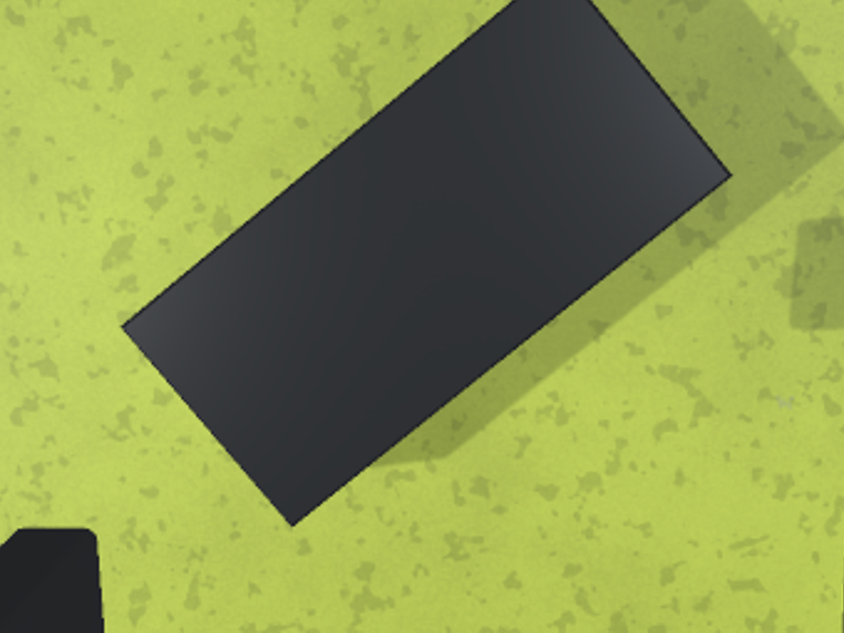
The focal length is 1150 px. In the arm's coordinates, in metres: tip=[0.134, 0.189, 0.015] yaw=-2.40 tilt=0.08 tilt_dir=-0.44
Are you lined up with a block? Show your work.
Block: at (428, 246)
Spot straight below the gripper: (541, 359)
Error right in the image: about -0.015 m
Error up in the image: about 0.023 m
Image right, in the arm's axes = (cos(yaw), sin(yaw)) = (cos(-2.40), sin(-2.40)) = (-0.737, -0.675)
Image up, in the arm's axes = (-sin(yaw), cos(yaw)) = (0.675, -0.737)
Move = error right * image right + error up * image up = -0.015 * (-0.737, -0.675) + 0.023 * (0.675, -0.737) = (0.027, -0.007) m
Goal = tip + move = (0.134, 0.189) + (0.027, -0.007) = (0.161, 0.182) m
Distance to move = sqrt(0.027^2 + (-0.007)^2) = 0.028 m
Lined up (within 0.02 m)? 0.028 >= 0.02, so no
